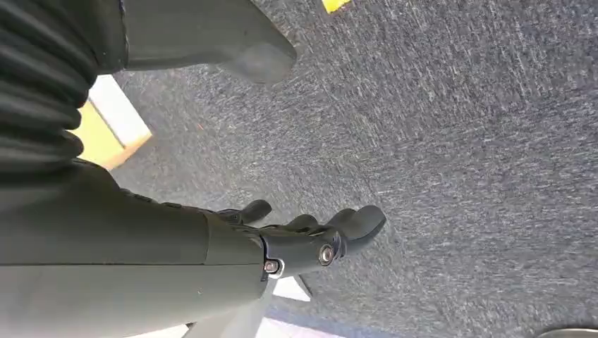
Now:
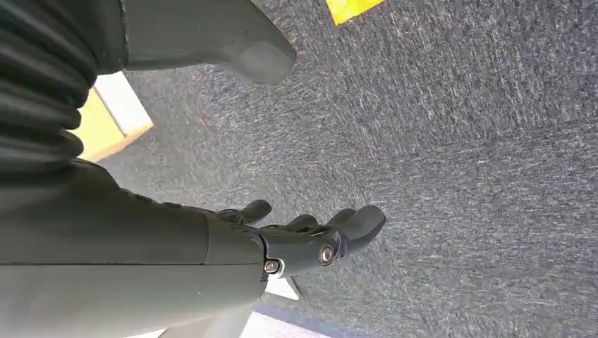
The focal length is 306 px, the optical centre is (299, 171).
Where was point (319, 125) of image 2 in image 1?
[318, 118]
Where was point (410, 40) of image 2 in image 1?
[404, 21]
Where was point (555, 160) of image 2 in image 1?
[564, 131]
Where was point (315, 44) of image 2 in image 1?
[308, 35]
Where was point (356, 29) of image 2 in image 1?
[349, 15]
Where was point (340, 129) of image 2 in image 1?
[340, 120]
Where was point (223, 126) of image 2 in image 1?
[222, 129]
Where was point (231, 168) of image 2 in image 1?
[233, 171]
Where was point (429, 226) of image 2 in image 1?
[439, 212]
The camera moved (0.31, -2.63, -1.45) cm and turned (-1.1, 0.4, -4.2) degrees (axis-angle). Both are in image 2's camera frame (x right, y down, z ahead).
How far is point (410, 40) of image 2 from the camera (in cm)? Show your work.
Same point in image 1: (404, 21)
Lens distortion: small
Corrected for the turn = (404, 21) rotated by (1.1, -0.4, 4.2) degrees = (414, 22)
Parallax in y = 22 - 40 = -18 px
Pixels from centre = 22 - 171 = -149 px
Depth = (focal length × move down - pixels from centre × move ahead) / parallax = (306 × (-2.63) - (-149) × (-1.45)) / (-18) = (-804.78 - 216.05) / (-18) = -1020.83 / (-18) = 56.7 cm
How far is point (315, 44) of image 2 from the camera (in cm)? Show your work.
Same point in image 1: (308, 35)
Lens distortion: small
Corrected for the turn = (308, 35) rotated by (1.1, -0.4, 4.2) degrees = (316, 29)
Parallax in y = 29 - 44 = -15 px
Pixels from centre = 29 - 171 = -142 px
Depth = (focal length × move down - pixels from centre × move ahead) / parallax = (306 × (-2.63) - (-142) × (-1.45)) / (-15) = (-804.78 - 205.9) / (-15) = -1010.68 / (-15) = 67.4 cm
